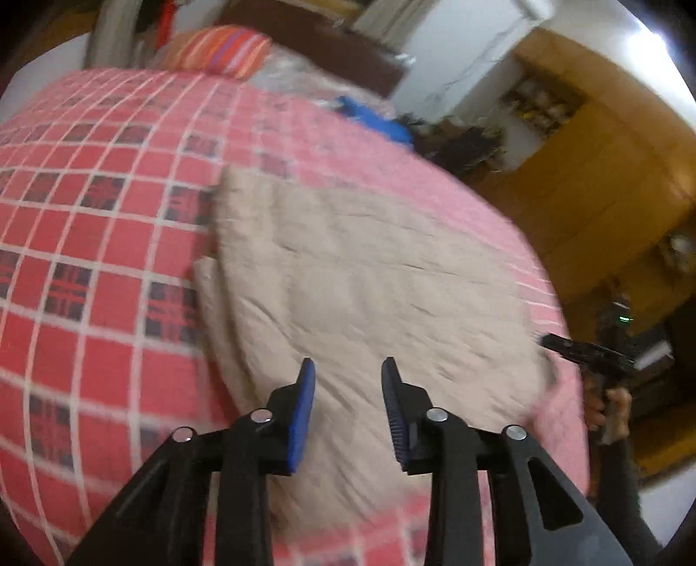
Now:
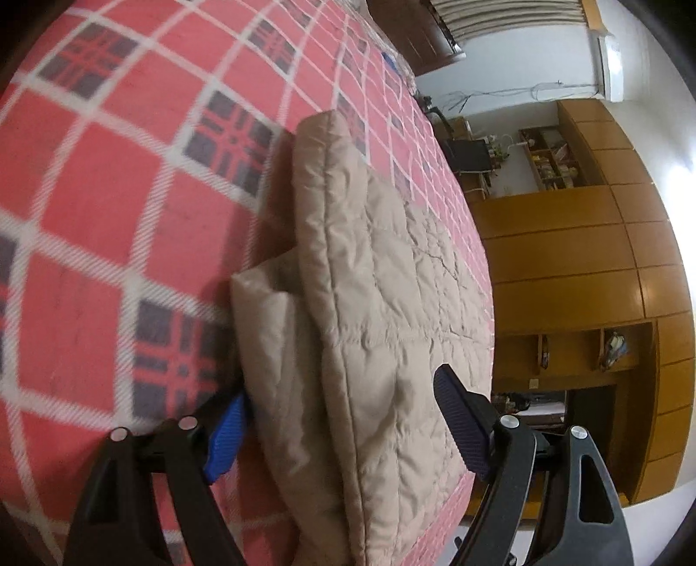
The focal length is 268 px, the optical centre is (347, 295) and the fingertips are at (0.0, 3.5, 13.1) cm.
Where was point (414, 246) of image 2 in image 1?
[326, 214]
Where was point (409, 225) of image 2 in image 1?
[320, 203]
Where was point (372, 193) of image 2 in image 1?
[276, 196]
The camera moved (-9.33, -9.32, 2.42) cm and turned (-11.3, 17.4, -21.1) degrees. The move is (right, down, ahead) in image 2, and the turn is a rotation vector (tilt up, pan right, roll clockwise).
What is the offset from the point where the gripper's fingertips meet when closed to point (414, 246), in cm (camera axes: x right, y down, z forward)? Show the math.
In image 1: (326, 214)
Lens distortion: small
Corrected for the turn = (326, 214) rotated by (11.3, -17.4, 21.1) degrees = (283, 127)
Shift in x = 283 − 414 = -131 px
Pixels from centre = 283 − 347 = -64 px
Depth = (focal length × move right − pixels from centre × move ahead) / shift = (268 × (-9.33) − (-64) × 2.42) / (-131) = (-2500.44 − (-154.88)) / (-131) = -2345.56 / (-131) = 17.9 cm
Right of the camera ≈ 4.6 cm
Down from the camera ≈ -3.4 cm
Offset = (right, down, depth) − fingertips = (4.6, -3.4, 17.9) − (0.0, 3.5, 13.1) = (4.6, -6.9, 4.8) cm
Between the fingers? no
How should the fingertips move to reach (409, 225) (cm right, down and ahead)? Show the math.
In image 1: (320, 203)
Lens distortion: small
Corrected for the turn = (320, 203) rotated by (11.3, -17.4, 21.1) degrees = (280, 111)
Shift in x = 280 − 409 = -129 px
Pixels from centre = 280 − 347 = -67 px
Depth = (focal length × move right − pixels from centre × move ahead) / shift = (268 × (-9.33) − (-67) × 2.42) / (-129) = (-2500.44 − (-162.14)) / (-129) = -2338.3 / (-129) = 18.1 cm
Right of the camera ≈ 4.3 cm
Down from the camera ≈ -4.9 cm
Offset = (right, down, depth) − fingertips = (4.3, -4.9, 18.1) − (0.0, 3.5, 13.1) = (4.3, -8.4, 5.0) cm
Between the fingers? no
